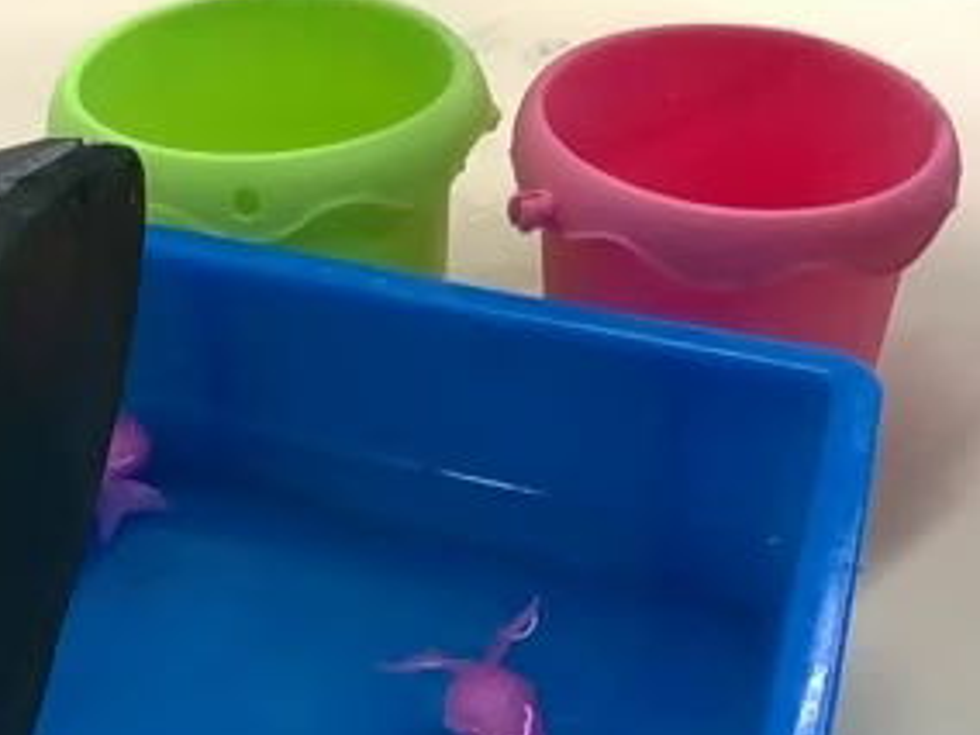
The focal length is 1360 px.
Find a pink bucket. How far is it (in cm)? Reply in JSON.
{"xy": [726, 157], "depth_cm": 37.9}
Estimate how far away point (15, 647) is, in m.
0.072
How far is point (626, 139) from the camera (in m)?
0.373
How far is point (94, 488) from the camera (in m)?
0.088
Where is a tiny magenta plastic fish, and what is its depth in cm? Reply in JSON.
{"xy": [491, 709], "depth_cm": 26.3}
